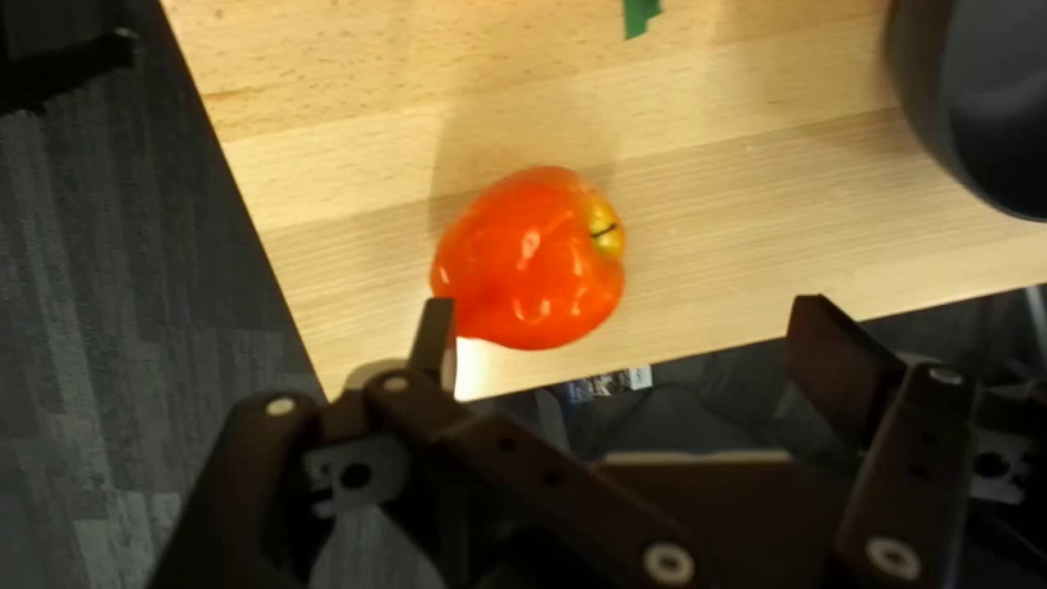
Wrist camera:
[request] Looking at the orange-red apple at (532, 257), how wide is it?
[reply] It measures about 7.8 cm.
